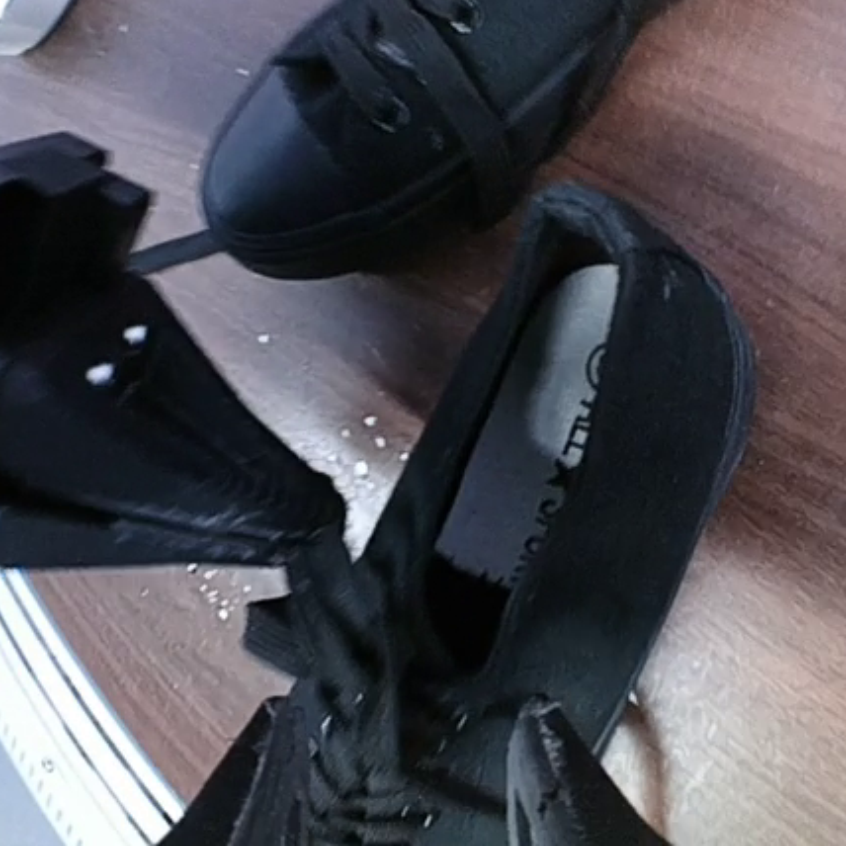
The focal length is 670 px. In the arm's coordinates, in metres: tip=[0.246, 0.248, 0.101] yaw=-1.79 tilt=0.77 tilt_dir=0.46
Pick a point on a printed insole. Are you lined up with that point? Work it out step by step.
Printed insole: pixel (528, 451)
Where the gripper would land if lowered vertically: (496, 671)
Gap right in the picture ≈ 0.003 m
Gap up in the picture ≈ 0.044 m
Picture right, in the arm's axes = (cos(yaw), sin(yaw)) = (cos(-1.79), sin(-1.79)) = (-0.217, -0.976)
Picture up, in the arm's axes = (-sin(yaw), cos(yaw)) = (0.976, -0.217)
Move = gap right × picture right + gap up × picture up = 0.003 × (-0.217, -0.976) + 0.044 × (0.976, -0.217) = (0.042, -0.012) m
Goal = tip + move = (0.246, 0.248) + (0.042, -0.012) = (0.288, 0.236) m
Distance to move = √(0.042² + (-0.012)²) = 0.044 m
Lined up (within 0.02 m)? 0.044 ≥ 0.02, so no
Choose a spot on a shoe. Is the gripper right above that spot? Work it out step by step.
Shoe: pixel (422, 633)
Where the gripper would land if lowered vertically: (496, 671)
Gap right in the picture ≈ -0.014 m
Gap up in the picture ≈ 0.007 m
Picture right, in the arm's axes = (cos(yaw), sin(yaw)) = (cos(-1.79), sin(-1.79)) = (-0.217, -0.976)
Picture up, in the arm's axes = (-sin(yaw), cos(yaw)) = (0.976, -0.217)
Move = gap right × picture right + gap up × picture up = -0.014 × (-0.217, -0.976) + 0.007 × (0.976, -0.217) = (0.010, 0.012) m
Goal = tip + move = (0.246, 0.248) + (0.010, 0.012) = (0.256, 0.260) m
Distance to move = √(0.010² + 0.012²) = 0.016 m
Lined up (within 0.02 m)? 0.016 < 0.02, so yes
